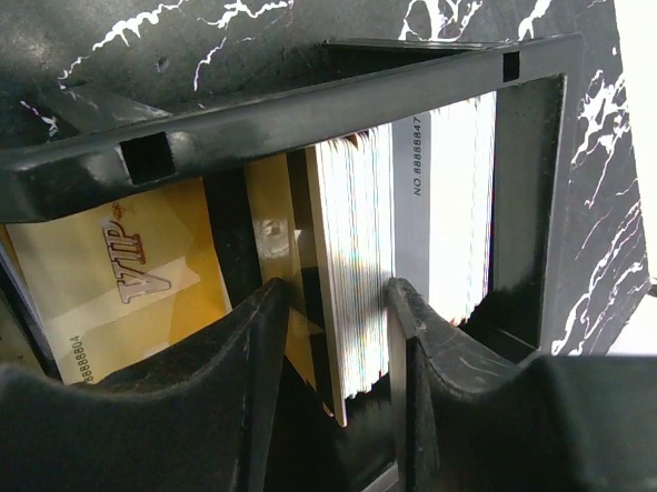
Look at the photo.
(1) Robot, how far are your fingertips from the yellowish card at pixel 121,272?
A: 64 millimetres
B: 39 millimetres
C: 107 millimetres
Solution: A
